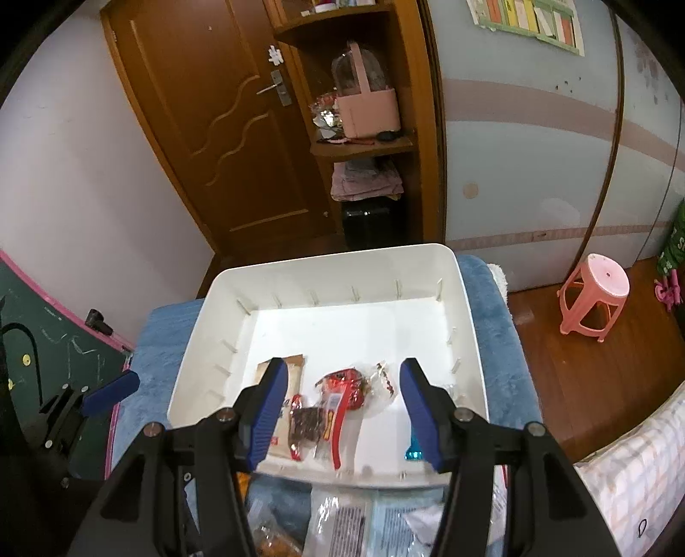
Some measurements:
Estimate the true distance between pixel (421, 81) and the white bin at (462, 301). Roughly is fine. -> The distance separating pixel (421, 81) and the white bin at (462, 301) is roughly 516 mm.
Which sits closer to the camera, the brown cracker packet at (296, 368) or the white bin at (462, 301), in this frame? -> Between the brown cracker packet at (296, 368) and the white bin at (462, 301), the one more in the foreground is the white bin.
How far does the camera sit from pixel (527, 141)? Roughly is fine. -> In camera coordinates, pixel (527, 141) has a depth of 513 mm.
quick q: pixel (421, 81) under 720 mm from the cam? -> Yes
